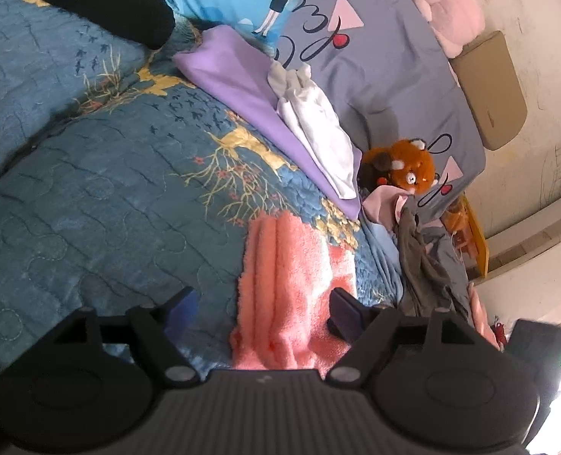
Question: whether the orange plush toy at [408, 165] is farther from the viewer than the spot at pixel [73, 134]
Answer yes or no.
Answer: Yes.

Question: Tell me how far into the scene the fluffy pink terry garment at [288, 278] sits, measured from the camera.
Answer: 23.7 cm.

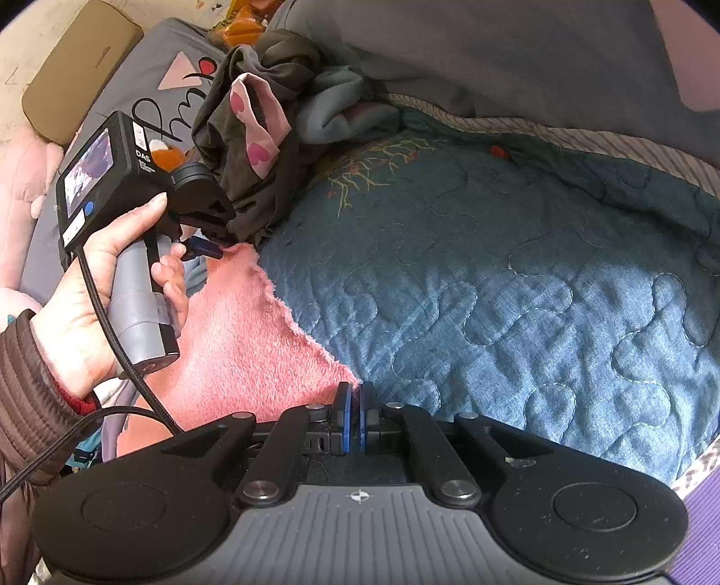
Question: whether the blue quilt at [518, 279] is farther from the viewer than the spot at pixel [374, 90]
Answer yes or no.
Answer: No.

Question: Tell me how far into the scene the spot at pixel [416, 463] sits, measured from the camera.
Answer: 6.9 cm.

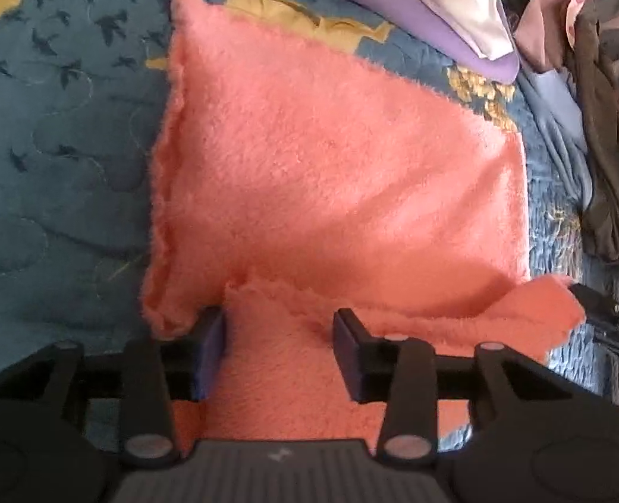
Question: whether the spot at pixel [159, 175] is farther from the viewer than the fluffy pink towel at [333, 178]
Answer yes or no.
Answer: No.

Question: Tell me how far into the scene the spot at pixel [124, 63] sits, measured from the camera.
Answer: 16.2 cm.

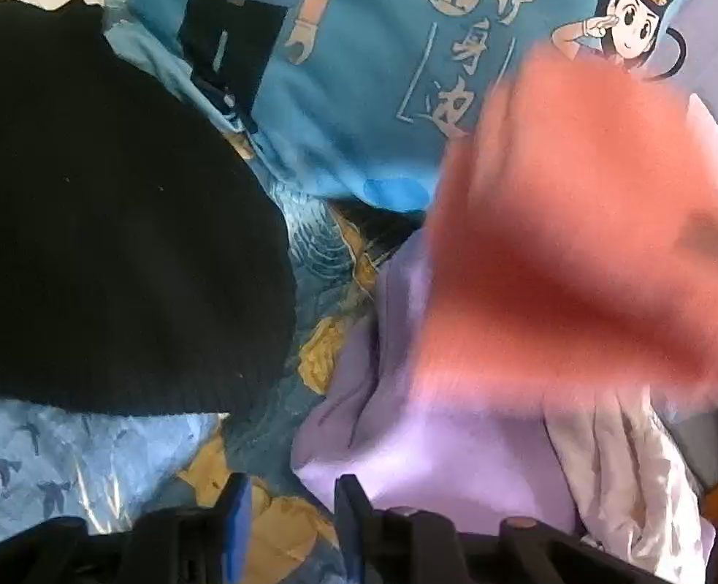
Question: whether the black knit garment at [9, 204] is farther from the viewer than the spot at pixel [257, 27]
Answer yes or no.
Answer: No.

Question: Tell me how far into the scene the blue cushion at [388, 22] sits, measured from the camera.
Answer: 27.1 cm.

